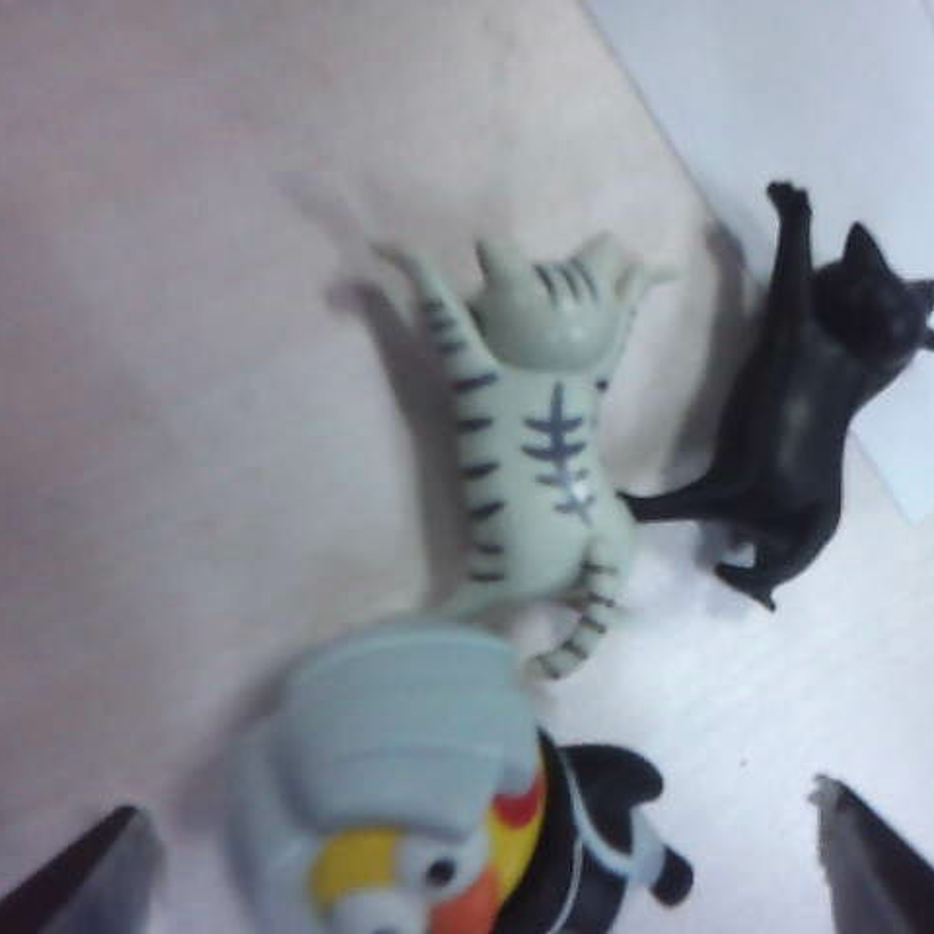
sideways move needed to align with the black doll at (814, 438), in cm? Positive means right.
4.4
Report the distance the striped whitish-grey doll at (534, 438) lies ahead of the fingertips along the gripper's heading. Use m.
0.035
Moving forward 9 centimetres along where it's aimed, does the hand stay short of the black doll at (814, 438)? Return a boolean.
false
